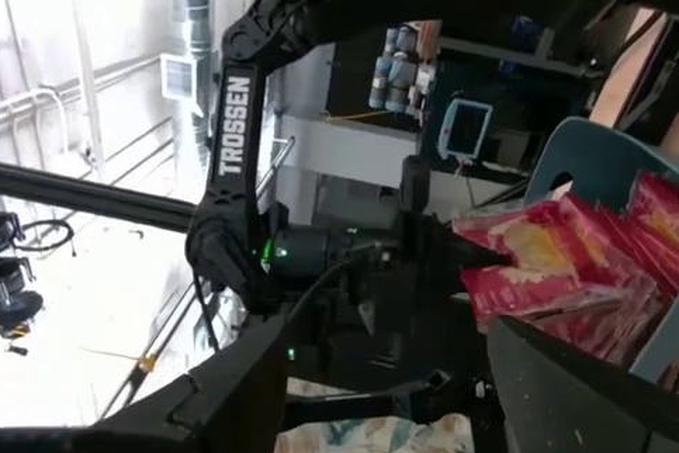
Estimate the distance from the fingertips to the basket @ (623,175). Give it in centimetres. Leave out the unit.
43.4
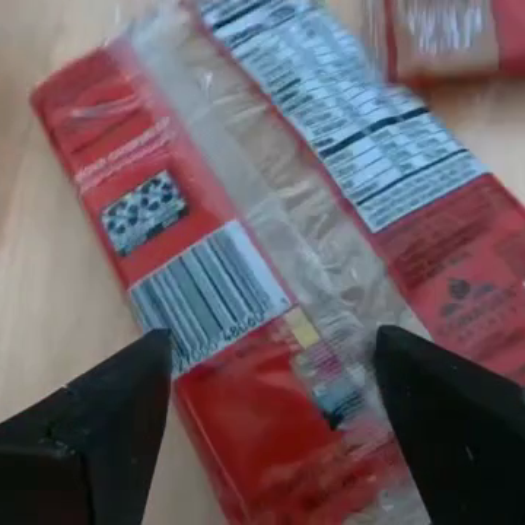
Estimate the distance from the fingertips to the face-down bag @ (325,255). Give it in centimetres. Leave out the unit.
2.6
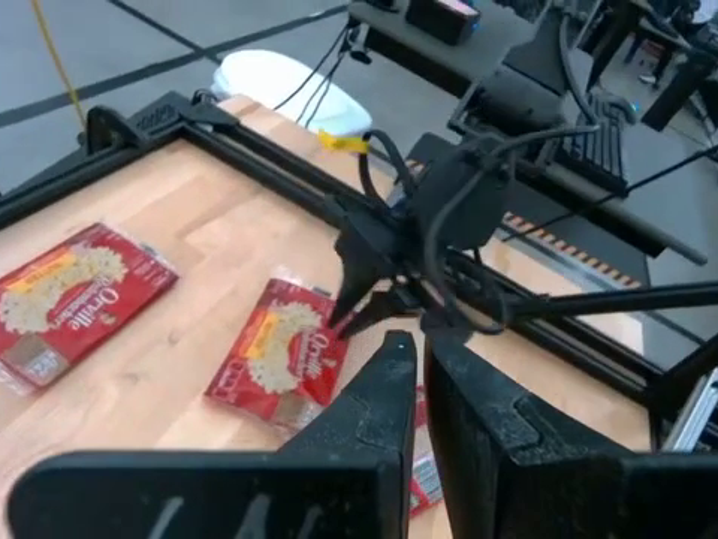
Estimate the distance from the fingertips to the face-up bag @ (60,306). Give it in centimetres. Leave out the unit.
41.6
